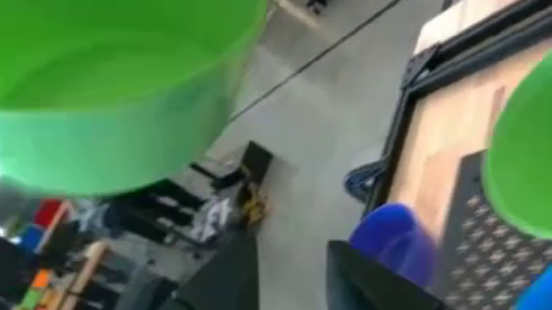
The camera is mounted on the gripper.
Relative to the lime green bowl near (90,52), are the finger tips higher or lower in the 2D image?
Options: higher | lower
lower
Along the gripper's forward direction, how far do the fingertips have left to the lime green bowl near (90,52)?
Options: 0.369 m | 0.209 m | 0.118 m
0.118 m
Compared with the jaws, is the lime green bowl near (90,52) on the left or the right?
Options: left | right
left
